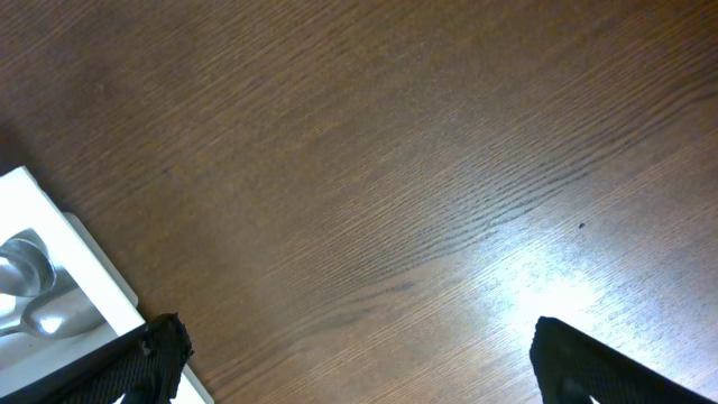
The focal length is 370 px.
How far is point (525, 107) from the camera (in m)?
0.261
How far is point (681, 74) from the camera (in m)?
0.264
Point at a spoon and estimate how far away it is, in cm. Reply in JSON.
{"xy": [61, 314], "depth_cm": 24.8}
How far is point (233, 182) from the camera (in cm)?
25.7
